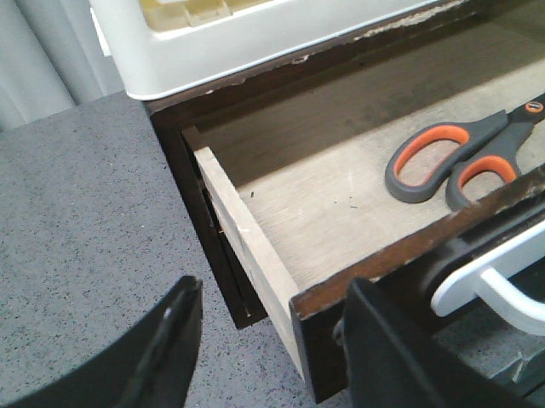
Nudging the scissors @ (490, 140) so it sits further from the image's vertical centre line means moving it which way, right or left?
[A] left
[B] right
B

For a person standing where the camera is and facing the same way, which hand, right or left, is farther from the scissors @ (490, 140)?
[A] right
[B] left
B

